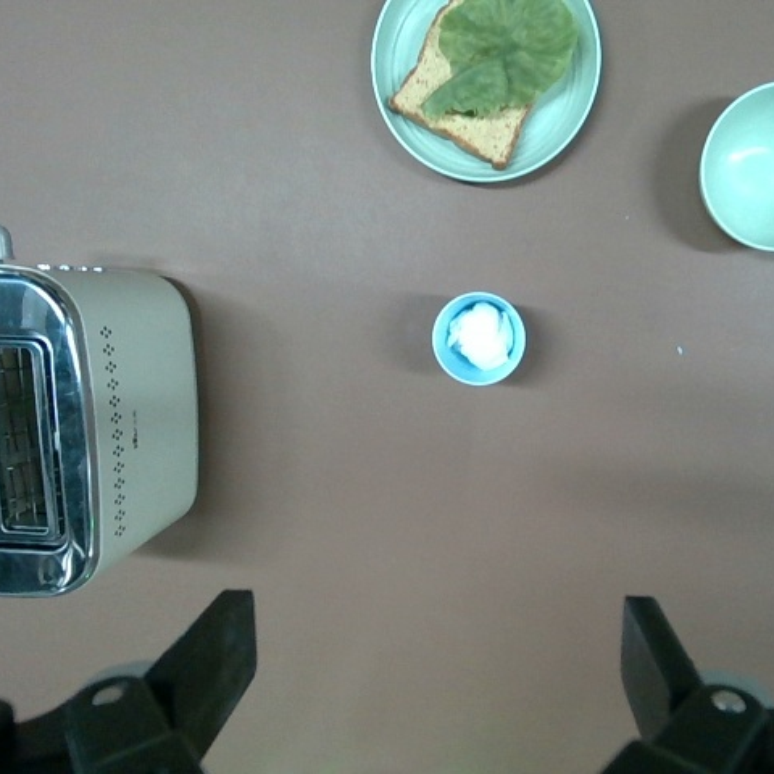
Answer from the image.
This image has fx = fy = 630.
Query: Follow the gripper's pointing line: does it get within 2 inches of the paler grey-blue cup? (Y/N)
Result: N.
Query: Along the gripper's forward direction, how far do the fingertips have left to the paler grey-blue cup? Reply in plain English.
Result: Close to 15.8 inches.
